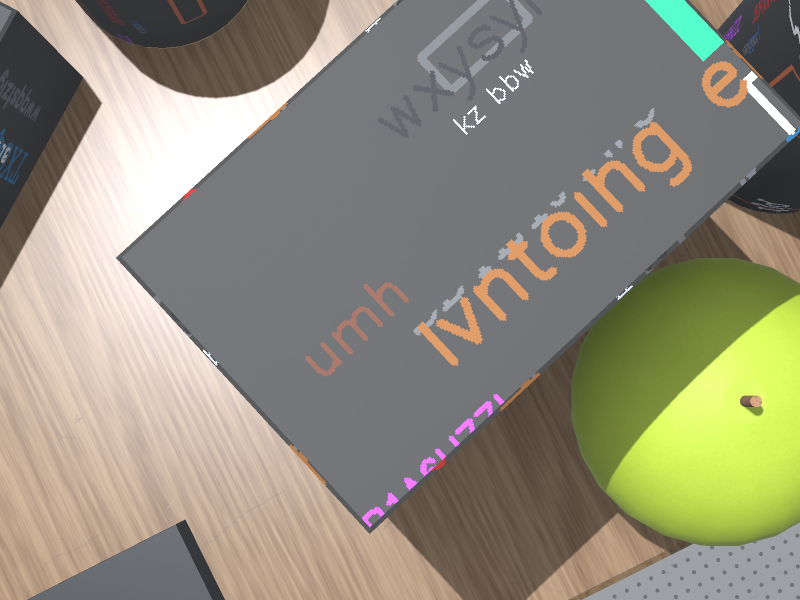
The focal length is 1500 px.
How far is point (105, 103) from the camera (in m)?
0.401
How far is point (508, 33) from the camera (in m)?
0.244
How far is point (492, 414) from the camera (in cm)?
24.0
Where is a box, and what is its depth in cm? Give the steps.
Pixel: (452, 219)
Edges: (336, 56), (588, 329)
Apparent size = sqrt((588 - 336)^2 + (329 - 56)^2) = 372 px
True size: about 6.0 cm
Depth = focal length * true size / apparent size = 1500 * 6.0 / 372 = 24.2 cm
